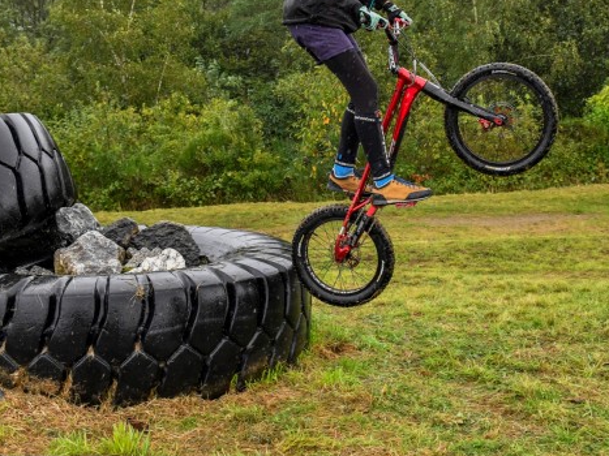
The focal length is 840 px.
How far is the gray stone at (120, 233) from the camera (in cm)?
673.8
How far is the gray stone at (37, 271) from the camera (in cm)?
597.3
